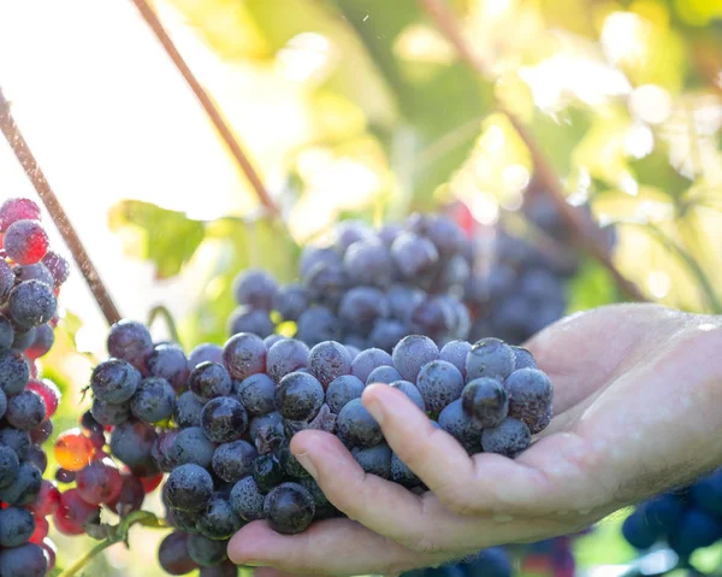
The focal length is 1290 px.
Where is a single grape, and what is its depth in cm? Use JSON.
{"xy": [528, 395], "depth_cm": 36.6}
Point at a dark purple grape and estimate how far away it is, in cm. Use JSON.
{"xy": [439, 384], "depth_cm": 37.4}
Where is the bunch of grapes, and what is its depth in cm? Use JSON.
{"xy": [366, 287], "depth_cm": 50.7}
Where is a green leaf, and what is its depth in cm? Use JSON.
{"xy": [157, 234], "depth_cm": 53.5}
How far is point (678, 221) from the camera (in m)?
0.630
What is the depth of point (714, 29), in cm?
68.2
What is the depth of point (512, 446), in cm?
36.7
